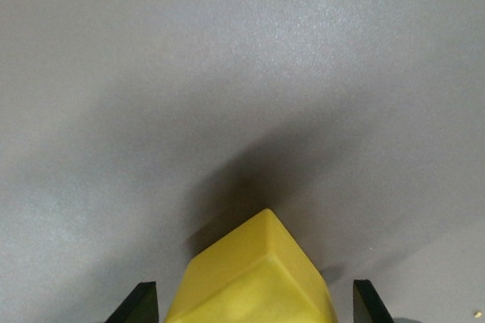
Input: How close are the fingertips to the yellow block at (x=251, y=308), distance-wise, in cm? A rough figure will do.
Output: ~5 cm.
